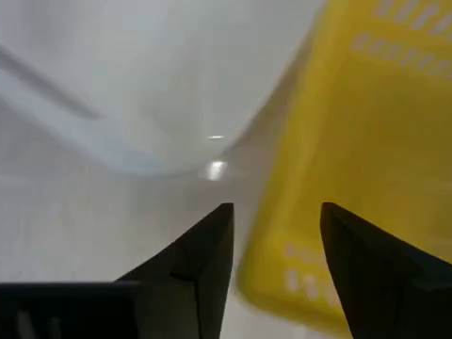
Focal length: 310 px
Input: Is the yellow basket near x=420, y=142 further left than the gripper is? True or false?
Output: false
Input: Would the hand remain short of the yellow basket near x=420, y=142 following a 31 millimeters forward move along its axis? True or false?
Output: true
